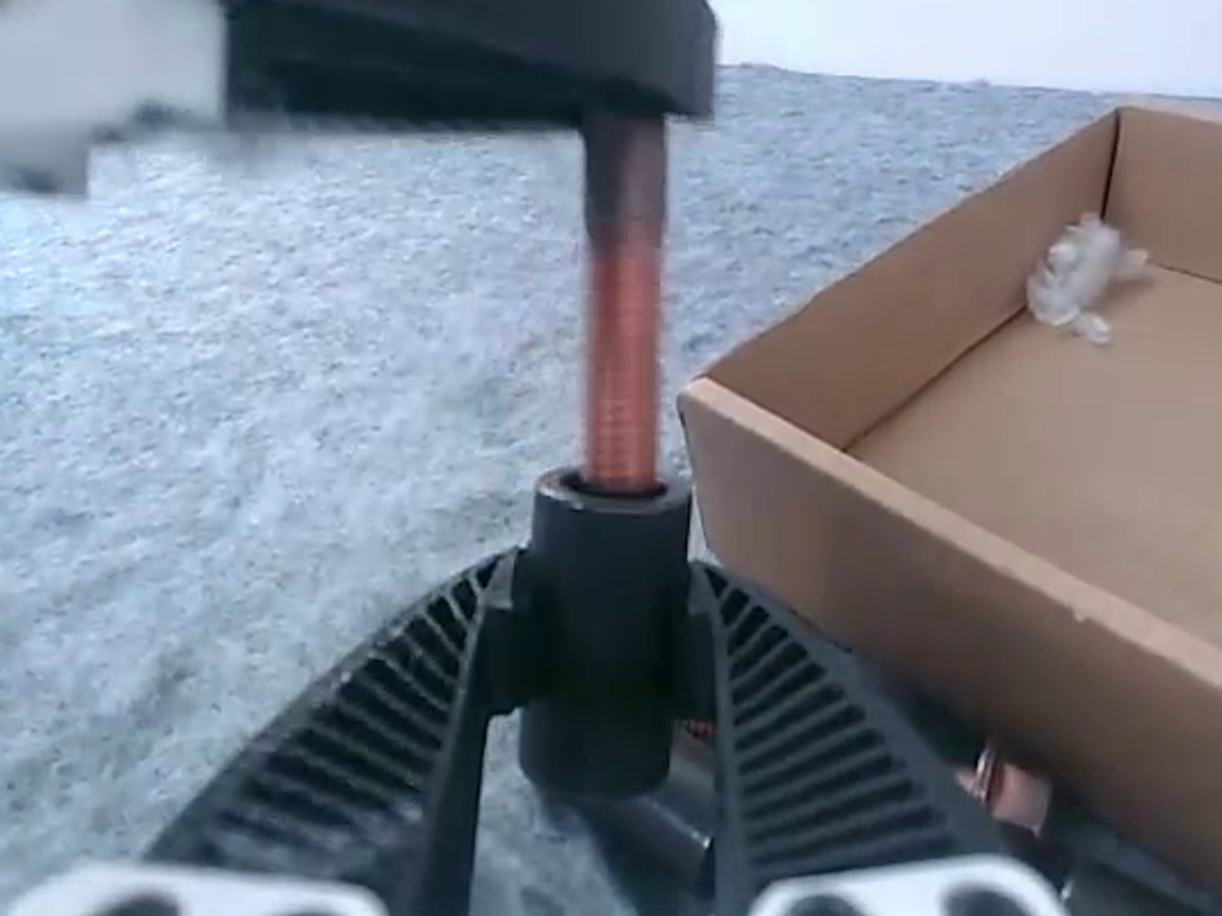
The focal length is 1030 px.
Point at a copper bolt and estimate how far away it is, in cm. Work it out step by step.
Pixel: (624, 145)
Edge pixels: (624, 117), (624, 492)
Size in the image = 492 - 117 = 375 px
True size ≈ 4.0 cm
Distance from the camera = focal length · true size / size in the image = 1030 · 4.0 / 375 = 11.0 cm
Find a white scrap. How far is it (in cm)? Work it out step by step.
Pixel: (1090, 259)
Edge pixels: (1059, 327), (1114, 227)
Size in the image = √((1114 - 1059)² + (327 - 227)²) = 114 px
True size ≈ 2.9 cm
Distance from the camera = focal length · true size / size in the image = 1030 · 2.9 / 114 = 26.2 cm
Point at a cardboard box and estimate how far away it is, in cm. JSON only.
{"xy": [1095, 540], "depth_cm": 18.9}
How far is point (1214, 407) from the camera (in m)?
0.217
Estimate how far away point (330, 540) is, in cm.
22.5
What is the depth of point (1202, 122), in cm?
24.2
